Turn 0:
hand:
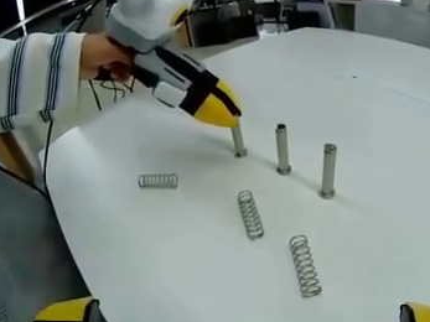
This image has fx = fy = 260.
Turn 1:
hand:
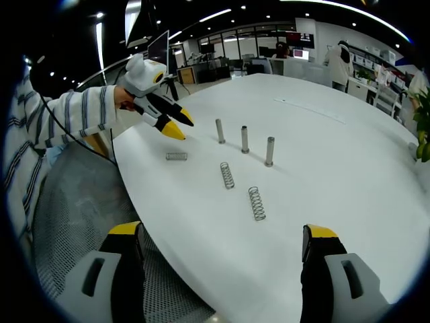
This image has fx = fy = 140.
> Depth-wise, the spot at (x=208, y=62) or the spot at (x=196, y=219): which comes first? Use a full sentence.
The nearer to the camera, of the spot at (x=208, y=62) and the spot at (x=196, y=219), is the spot at (x=196, y=219).
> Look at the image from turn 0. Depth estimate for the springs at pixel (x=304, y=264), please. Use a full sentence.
From where the picture was taken, the springs at pixel (x=304, y=264) is about 18.9 centimetres away.
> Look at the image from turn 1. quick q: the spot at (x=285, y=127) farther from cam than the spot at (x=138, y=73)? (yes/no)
yes
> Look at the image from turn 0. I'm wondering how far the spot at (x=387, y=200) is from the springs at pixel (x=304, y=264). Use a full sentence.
In the real scene, the springs at pixel (x=304, y=264) and the spot at (x=387, y=200) are separated by 11.9 centimetres, point to point.
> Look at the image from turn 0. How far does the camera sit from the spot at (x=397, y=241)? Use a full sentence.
From where the picture was taken, the spot at (x=397, y=241) is about 18.5 centimetres away.
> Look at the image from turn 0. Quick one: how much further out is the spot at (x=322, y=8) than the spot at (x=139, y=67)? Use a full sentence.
The spot at (x=322, y=8) is more remote from the camera than the spot at (x=139, y=67) by 359.3 centimetres.
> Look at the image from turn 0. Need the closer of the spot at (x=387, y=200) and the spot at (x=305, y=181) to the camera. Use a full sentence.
Between the spot at (x=387, y=200) and the spot at (x=305, y=181), the lens is nearest to the spot at (x=387, y=200).
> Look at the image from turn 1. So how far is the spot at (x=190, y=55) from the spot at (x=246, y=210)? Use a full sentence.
From the spot at (x=190, y=55) to the spot at (x=246, y=210) it is 624.8 centimetres.
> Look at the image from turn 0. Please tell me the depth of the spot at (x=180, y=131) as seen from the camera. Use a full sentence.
The spot at (x=180, y=131) appears at a camera distance of 42.9 centimetres.
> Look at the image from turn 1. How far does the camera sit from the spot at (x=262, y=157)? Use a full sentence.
From the lens, the spot at (x=262, y=157) is about 27.7 centimetres away.
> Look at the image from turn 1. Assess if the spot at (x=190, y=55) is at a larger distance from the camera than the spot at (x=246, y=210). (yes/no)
yes
